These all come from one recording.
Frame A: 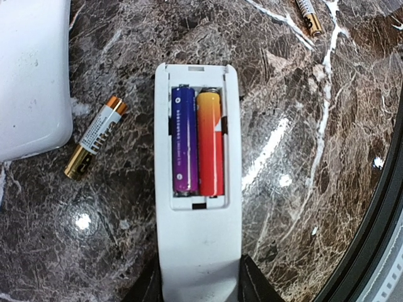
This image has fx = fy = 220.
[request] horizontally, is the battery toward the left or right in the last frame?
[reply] left
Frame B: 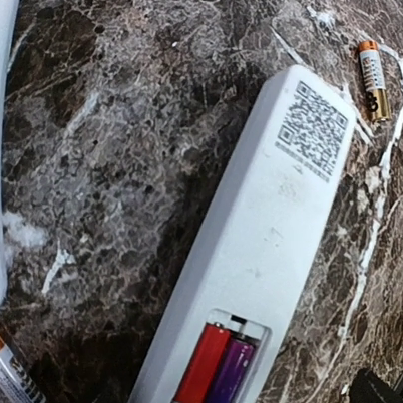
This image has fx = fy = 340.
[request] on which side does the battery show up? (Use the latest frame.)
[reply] right
